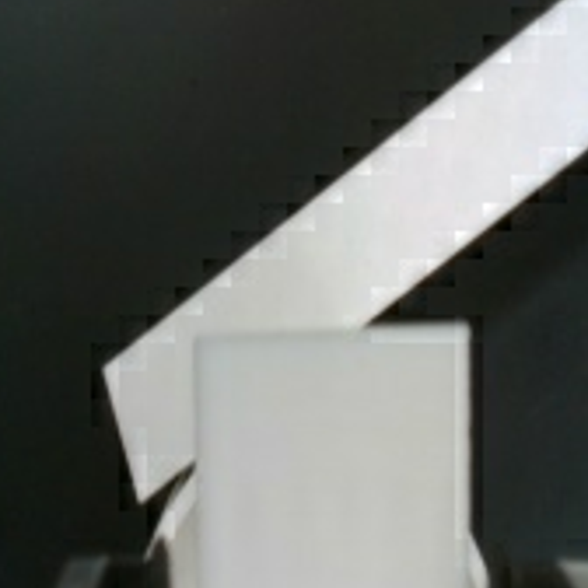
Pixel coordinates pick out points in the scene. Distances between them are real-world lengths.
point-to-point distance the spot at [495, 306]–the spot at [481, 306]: 0.004 metres.
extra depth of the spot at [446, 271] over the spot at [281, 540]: 0.089 metres.
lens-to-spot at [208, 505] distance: 0.073 metres.
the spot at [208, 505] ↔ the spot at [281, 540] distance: 0.010 metres.
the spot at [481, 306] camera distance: 0.163 metres.
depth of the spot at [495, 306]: 0.163 metres.
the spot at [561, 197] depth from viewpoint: 0.162 metres.
